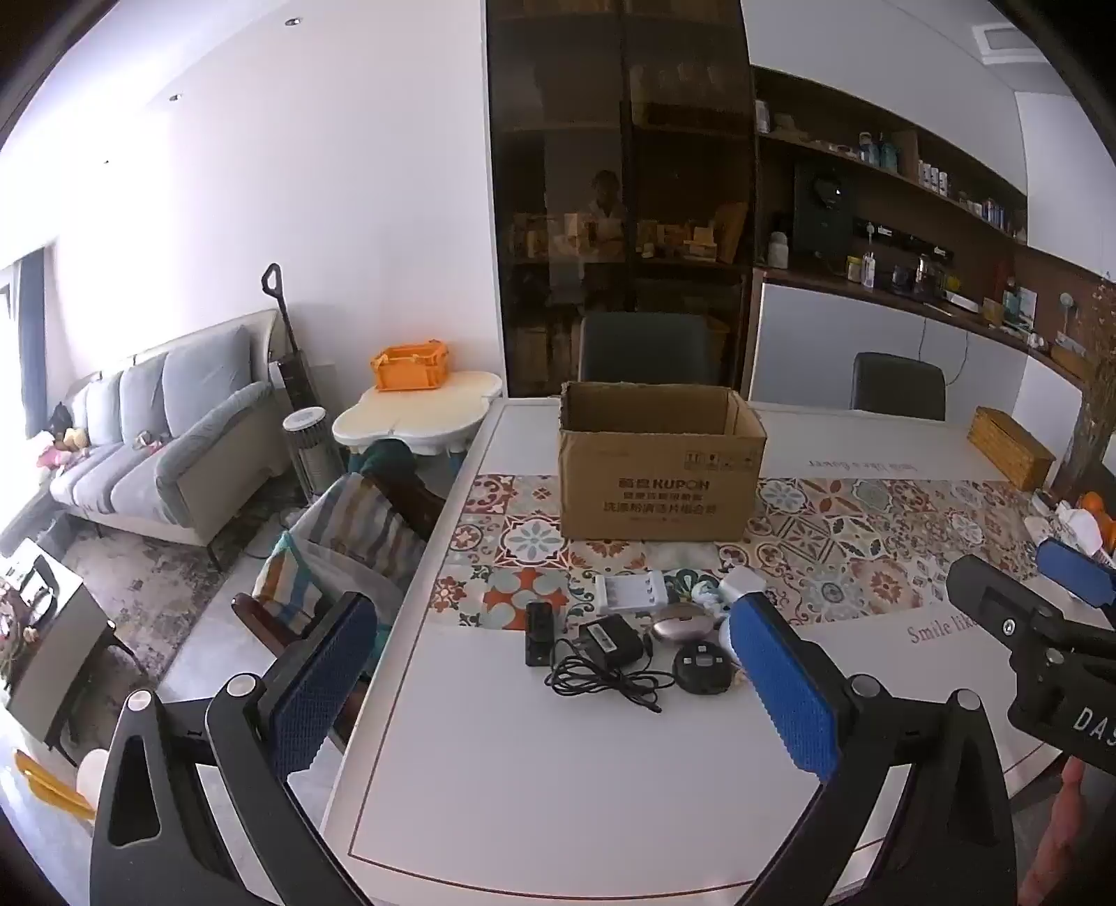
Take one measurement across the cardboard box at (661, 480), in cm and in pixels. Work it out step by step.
Physical size: about 20.3 cm
Edges: (661, 539), (663, 384)
Size in pixels = sqrt((663 - 661)^2 + (539 - 384)^2) = 155 px
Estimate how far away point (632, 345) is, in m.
1.138
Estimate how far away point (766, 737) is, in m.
0.294
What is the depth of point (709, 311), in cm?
140.5
